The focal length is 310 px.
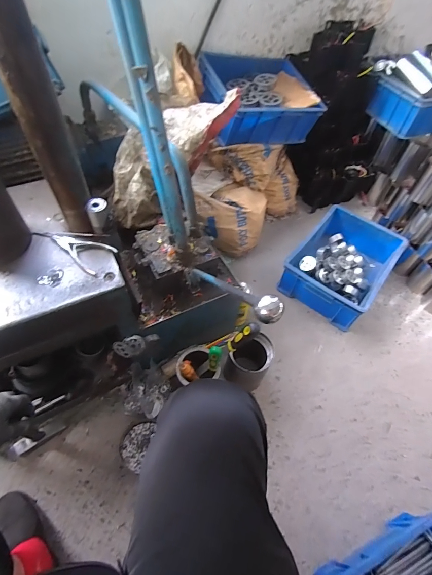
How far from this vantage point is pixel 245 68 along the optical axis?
110.4 cm

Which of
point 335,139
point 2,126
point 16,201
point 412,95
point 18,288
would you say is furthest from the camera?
point 335,139

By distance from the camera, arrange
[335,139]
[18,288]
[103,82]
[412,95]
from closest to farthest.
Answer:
1. [18,288]
2. [103,82]
3. [412,95]
4. [335,139]

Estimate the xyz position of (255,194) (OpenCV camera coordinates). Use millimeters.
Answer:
(146, -348, 1153)

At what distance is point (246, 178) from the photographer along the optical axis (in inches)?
44.10

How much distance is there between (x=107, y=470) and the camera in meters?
0.78

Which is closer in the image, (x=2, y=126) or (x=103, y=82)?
(x=2, y=126)

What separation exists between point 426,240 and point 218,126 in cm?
83.5

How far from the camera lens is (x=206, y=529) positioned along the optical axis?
35.2cm

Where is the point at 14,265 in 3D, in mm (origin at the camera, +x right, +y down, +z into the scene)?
(-381, -42, 586)

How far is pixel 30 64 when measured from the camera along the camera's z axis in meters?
0.41

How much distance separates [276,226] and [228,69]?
1.968 ft

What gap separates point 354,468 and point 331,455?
0.200 ft

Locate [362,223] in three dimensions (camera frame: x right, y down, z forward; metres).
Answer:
(0.558, -0.243, 1.181)

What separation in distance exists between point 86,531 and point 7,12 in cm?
94.8

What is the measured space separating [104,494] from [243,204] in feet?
3.10

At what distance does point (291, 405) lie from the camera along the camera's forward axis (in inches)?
35.10

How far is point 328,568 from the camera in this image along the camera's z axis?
67.8cm

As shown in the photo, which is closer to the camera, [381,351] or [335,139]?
[381,351]

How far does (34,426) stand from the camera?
0.80m

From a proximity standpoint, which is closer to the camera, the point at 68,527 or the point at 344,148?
the point at 68,527

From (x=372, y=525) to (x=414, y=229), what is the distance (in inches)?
36.40

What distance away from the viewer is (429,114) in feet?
3.90
